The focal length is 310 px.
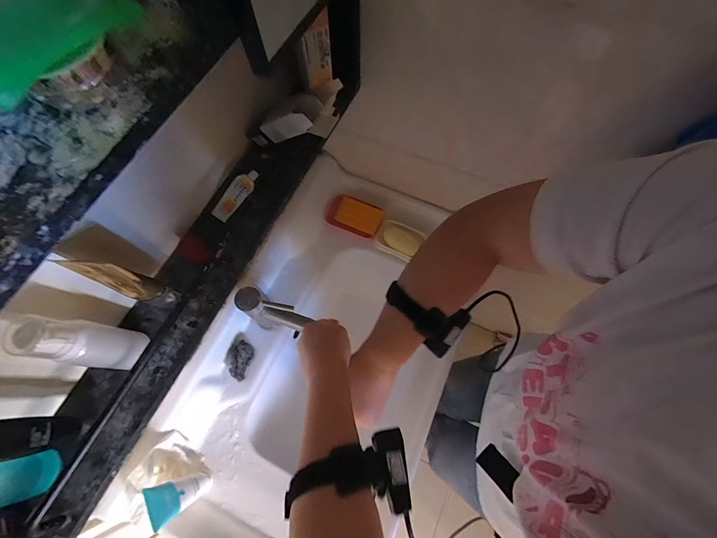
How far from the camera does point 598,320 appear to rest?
0.251 m

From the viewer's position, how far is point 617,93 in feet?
1.419

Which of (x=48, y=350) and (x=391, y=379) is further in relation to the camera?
(x=391, y=379)

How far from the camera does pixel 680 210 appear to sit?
0.200 meters

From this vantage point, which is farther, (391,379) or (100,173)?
(391,379)

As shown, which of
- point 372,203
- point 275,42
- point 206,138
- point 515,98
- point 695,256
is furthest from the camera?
point 372,203

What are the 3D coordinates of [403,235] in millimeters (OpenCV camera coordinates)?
(111, -82, 767)

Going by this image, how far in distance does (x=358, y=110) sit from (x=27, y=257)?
0.562m

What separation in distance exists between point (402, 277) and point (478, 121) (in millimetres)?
333

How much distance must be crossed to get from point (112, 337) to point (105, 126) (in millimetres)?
227

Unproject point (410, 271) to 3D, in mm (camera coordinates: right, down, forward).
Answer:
(61, 3, 364)

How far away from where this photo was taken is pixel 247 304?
0.551 meters

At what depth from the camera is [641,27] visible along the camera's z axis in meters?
0.369

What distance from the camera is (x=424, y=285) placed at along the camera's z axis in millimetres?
363

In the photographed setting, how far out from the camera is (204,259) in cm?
42.8

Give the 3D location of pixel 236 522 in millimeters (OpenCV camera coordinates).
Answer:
(-227, 470, 582)

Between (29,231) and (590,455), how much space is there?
40.4 centimetres

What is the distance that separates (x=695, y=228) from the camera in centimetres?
19.3

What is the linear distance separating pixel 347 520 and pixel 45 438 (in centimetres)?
29.5

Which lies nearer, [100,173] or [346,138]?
[100,173]

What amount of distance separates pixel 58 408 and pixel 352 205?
62.0 cm

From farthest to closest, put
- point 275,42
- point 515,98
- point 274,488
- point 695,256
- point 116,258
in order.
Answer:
1. point 274,488
2. point 275,42
3. point 515,98
4. point 116,258
5. point 695,256

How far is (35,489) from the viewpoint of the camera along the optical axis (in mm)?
330
